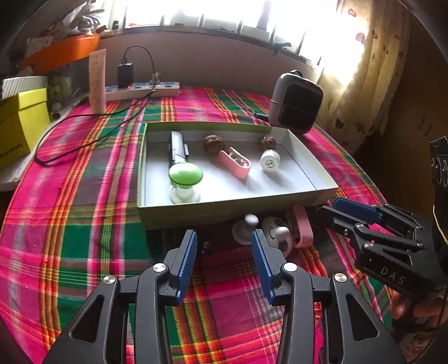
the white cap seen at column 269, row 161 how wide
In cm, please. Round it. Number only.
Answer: 3
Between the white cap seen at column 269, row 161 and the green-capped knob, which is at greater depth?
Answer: white cap
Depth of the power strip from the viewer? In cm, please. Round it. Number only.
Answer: 37
